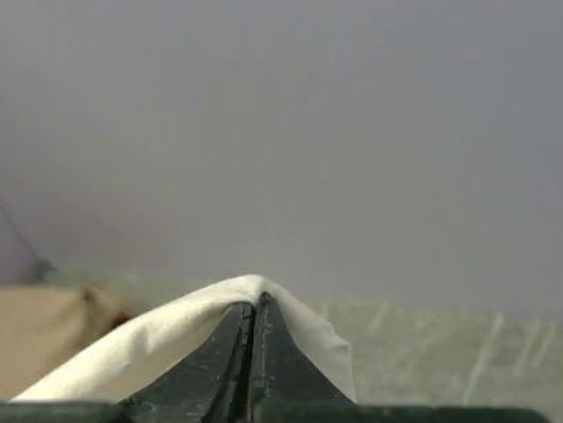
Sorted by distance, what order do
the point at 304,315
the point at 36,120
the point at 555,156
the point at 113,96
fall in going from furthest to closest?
the point at 36,120 > the point at 113,96 > the point at 555,156 > the point at 304,315

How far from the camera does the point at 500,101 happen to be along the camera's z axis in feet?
1.646

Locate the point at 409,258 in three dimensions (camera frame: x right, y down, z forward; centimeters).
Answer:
(16.4, 6.1, 68.6)

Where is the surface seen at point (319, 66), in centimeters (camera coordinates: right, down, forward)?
(3.8, -14.3, 53.8)

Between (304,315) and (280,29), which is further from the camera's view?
(280,29)

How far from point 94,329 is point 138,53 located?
0.376m

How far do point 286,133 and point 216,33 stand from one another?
0.131 m

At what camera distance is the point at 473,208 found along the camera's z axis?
23.57 inches

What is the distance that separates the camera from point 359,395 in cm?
66.3

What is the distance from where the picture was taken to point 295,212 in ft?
2.279

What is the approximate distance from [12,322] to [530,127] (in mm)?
716

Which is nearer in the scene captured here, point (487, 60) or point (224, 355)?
point (224, 355)

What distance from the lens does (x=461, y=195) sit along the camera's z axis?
0.591 meters

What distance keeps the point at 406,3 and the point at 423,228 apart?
0.887ft

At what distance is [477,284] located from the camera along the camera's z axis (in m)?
0.679

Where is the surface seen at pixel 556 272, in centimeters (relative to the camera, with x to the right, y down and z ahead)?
(32.2, 7.1, 62.4)

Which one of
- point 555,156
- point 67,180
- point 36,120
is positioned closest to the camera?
point 555,156

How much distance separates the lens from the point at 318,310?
773mm

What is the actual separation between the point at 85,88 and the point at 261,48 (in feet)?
0.817

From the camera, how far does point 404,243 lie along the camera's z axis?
671 mm

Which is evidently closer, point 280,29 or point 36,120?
point 280,29

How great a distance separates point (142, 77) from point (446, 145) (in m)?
0.345

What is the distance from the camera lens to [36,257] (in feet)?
3.324
